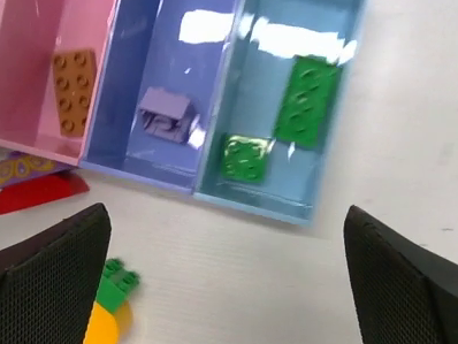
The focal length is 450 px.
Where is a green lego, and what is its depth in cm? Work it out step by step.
Pixel: (314, 78)
Opposite edges: (293, 142), (320, 60)
Size in the image = √((320 − 293)² + (142 − 60)²) = 86 px
Real size ≈ 6.3 cm
Distance = focal length × real size ÷ size in the image = 450 × 6.3 ÷ 86 = 33.0 cm
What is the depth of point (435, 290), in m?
0.08
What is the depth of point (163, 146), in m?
0.35
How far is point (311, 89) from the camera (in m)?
0.33
